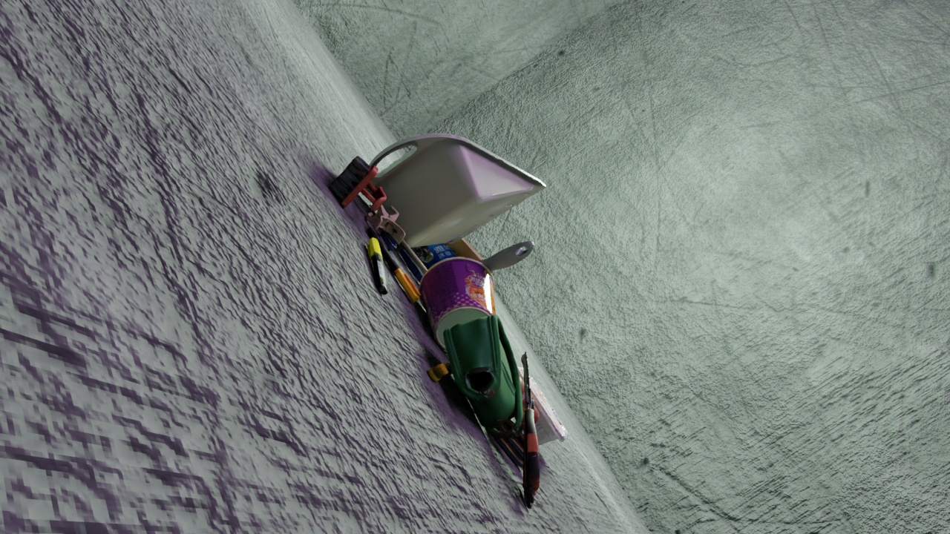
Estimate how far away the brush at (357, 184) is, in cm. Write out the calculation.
Opposite edges: (377, 166), (339, 205)
True size parallel to the image plane ~ 7.5 cm
Size in pixels = sqrt((377 - 339)**2 + (205 - 166)**2) = 54 px
Focal length ~ 680 px
Depth = focal length * true size / size in pixels = 680 * 7.5 / 54 = 94.4 cm
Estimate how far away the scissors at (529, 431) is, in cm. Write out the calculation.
Opposite edges: (526, 353), (528, 508)
True size parallel to the image plane ~ 19.3 cm
Size in pixels = sqrt((528 - 526)**2 + (508 - 353)**2) = 155 px
Depth = focal length * true size / size in pixels = 680 * 19.3 / 155 = 84.7 cm
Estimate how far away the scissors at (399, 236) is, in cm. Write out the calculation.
Opposite edges: (369, 212), (426, 272)
True size parallel to the image plane ~ 13.1 cm
Size in pixels = sqrt((426 - 369)**2 + (272 - 212)**2) = 83 px
Depth = focal length * true size / size in pixels = 680 * 13.1 / 83 = 107.3 cm
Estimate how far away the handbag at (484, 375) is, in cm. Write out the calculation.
Opposite edges: (468, 321), (508, 437)
True size parallel to the image plane ~ 14.5 cm
Size in pixels = sqrt((508 - 468)**2 + (437 - 321)**2) = 123 px
Depth = focal length * true size / size in pixels = 680 * 14.5 / 123 = 80.2 cm
